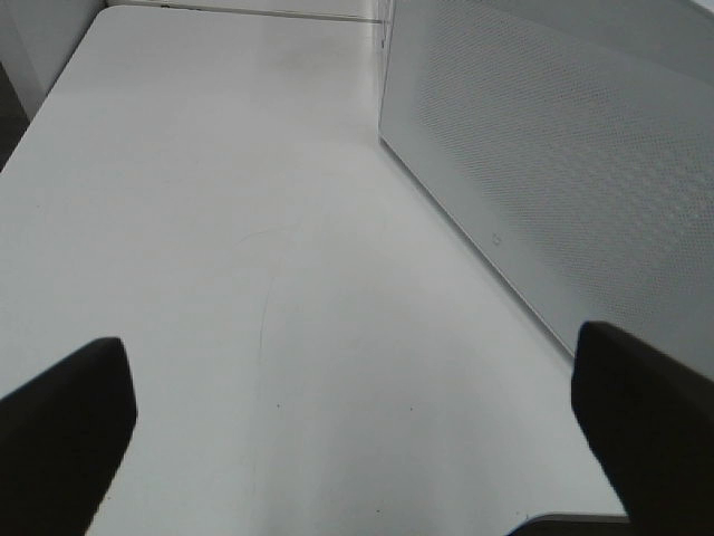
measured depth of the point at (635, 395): 4 inches
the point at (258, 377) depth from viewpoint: 15 inches
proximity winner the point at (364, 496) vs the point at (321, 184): the point at (364, 496)
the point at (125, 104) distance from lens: 23 inches
